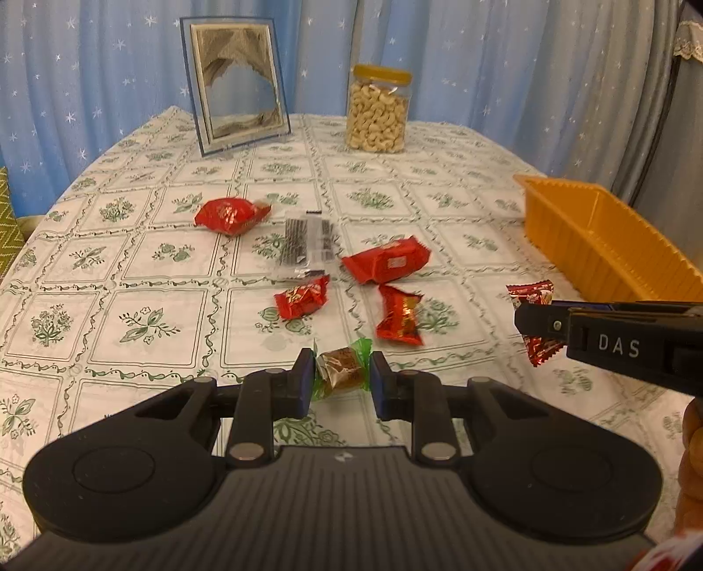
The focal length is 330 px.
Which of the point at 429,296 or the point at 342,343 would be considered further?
the point at 429,296

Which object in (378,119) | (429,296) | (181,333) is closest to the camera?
(181,333)

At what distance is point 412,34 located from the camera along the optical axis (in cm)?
64.5

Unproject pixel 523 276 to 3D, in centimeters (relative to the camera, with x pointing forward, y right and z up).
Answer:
(28.3, 17.4, 0.2)

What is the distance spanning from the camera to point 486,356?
20.8cm

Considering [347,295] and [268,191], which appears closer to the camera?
[347,295]

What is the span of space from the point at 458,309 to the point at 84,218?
407 mm

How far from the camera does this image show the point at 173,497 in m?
0.043

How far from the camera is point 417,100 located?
74.2cm

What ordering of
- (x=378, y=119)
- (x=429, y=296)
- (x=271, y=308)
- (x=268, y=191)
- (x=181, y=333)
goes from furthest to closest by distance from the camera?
(x=378, y=119) > (x=268, y=191) > (x=429, y=296) > (x=271, y=308) > (x=181, y=333)

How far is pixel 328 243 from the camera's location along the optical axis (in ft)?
0.845

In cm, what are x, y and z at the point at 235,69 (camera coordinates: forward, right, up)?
(39.6, -15.9, 30.8)

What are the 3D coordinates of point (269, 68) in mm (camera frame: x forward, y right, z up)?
(440, -117, 335)

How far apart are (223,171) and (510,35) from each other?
34.69 inches

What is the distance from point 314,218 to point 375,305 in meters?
0.099

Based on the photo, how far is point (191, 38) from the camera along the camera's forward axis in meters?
0.325

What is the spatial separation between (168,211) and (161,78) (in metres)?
0.530

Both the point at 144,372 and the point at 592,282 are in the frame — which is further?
the point at 592,282

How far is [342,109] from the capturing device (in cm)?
70.1

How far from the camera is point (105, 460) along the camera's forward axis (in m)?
0.046

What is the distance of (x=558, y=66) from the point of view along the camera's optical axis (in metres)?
0.650

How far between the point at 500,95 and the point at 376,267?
88.2 centimetres

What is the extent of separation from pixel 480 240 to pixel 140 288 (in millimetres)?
323
